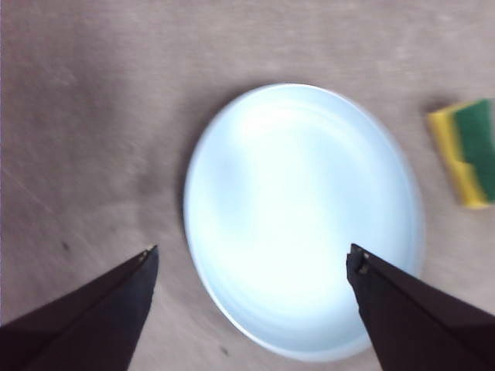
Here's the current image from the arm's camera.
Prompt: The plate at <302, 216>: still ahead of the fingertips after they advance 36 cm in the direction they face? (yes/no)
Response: no

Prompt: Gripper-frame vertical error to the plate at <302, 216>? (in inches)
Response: In the gripper's frame, the vertical correction needed to align with the plate at <302, 216> is 2.1 in down.

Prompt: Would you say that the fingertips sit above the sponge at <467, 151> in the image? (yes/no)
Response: No.

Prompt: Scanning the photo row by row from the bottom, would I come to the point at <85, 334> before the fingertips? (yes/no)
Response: Yes.

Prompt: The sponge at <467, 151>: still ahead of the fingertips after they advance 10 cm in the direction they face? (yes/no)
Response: yes

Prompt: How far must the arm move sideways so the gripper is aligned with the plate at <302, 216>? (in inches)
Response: Relative to the jaws, the side-to-side position of the plate at <302, 216> is 1.6 in to the right.

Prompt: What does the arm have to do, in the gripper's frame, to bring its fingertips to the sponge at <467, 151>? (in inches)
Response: The TCP reaches the sponge at <467, 151> after a tool-frame translation of 8.6 in to the right, 0.8 in down and 9.3 in forward.

